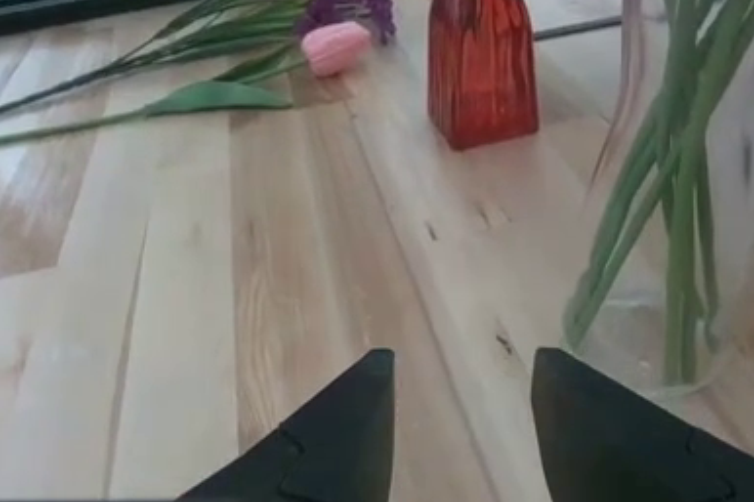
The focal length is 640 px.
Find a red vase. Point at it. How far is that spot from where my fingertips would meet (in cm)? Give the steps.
Where the fingertips would meet: pixel (465, 370), depth: about 10.9 cm
Red vase: pixel (483, 75), depth: about 33.2 cm
Ahead = object depth - fingertip depth = 33.2 - 10.9 = 22.3 cm
Right of the fingertips: about 3.1 cm
Down from the fingertips: about -11.7 cm
Total distance = sqrt(ahead^2 + right^2 + down^2) = sqrt(22.3^2 + 3.1^2 + (-11.7)^2) = 25.4 cm
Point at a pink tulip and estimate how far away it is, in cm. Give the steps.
Position in the image: (335, 43)
Edges: (307, 58), (370, 37)
Span in the image = sqrt((370 - 307)^2 + (58 - 37)^2) = 66 px
Actual span: about 4.8 cm
Depth = focal length * actual span / span in the image = 640 * 4.8 / 66 = 46.5 cm
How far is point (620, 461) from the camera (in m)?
0.07
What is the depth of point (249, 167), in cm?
36.2
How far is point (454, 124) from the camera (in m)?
0.35
